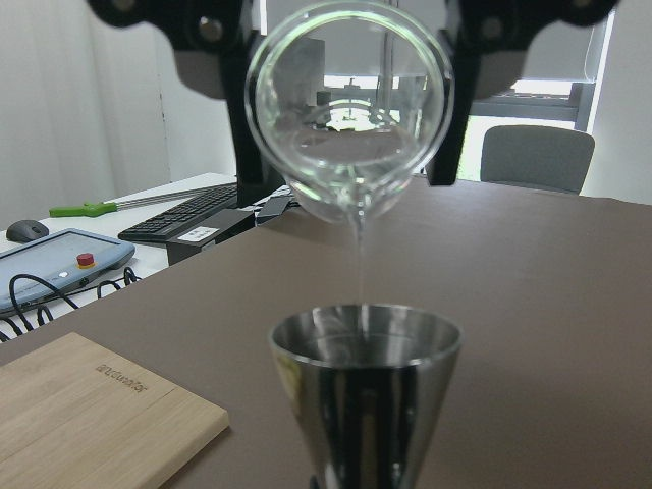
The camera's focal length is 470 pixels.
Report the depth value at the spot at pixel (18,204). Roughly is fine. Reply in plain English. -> The camera depth at the spot at pixel (18,204) is 238 cm.
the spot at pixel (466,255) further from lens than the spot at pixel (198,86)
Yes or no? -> Yes.
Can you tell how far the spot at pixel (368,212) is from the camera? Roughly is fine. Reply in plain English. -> From the lens, the spot at pixel (368,212) is about 12 cm away.
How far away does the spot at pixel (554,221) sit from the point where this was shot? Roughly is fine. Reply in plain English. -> The camera depth at the spot at pixel (554,221) is 96 cm.
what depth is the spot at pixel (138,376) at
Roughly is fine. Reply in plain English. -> The camera sees the spot at pixel (138,376) at a depth of 46 cm.
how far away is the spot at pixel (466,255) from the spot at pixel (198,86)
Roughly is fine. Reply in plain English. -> The segment joining the spot at pixel (198,86) and the spot at pixel (466,255) has a length of 73 cm.
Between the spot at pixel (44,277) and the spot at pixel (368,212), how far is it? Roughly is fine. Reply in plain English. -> The distance separating the spot at pixel (368,212) and the spot at pixel (44,277) is roughly 90 cm.
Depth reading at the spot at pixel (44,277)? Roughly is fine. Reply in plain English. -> The spot at pixel (44,277) appears at a camera distance of 86 cm.
